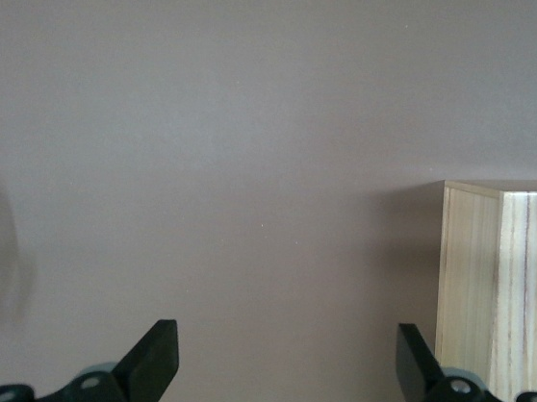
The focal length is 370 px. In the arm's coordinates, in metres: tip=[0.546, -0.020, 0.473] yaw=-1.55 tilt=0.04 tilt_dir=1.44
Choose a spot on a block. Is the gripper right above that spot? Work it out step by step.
Block: pixel (526, 284)
Where the gripper would land: (315, 217)
Gap right in the image ≈ 0.250 m
Gap up in the image ≈ -0.056 m
Image right, in the arm's axes = (cos(yaw), sin(yaw)) = (cos(-1.55), sin(-1.55)) = (0.021, -1.000)
Image up, in the arm's axes = (-sin(yaw), cos(yaw)) = (1.000, 0.021)
Move = gap right × image right + gap up × image up = 0.250 × (0.021, -1.000) + (-0.056) × (1.000, 0.021) = (-0.051, -0.251) m
New position = tip + move = (0.546, -0.020) + (-0.051, -0.251) = (0.495, -0.271) m
Distance to move = √((-0.051)² + (-0.251)²) = 0.256 m
Lined up (within 0.02 m)? 0.256 ≥ 0.02, so no
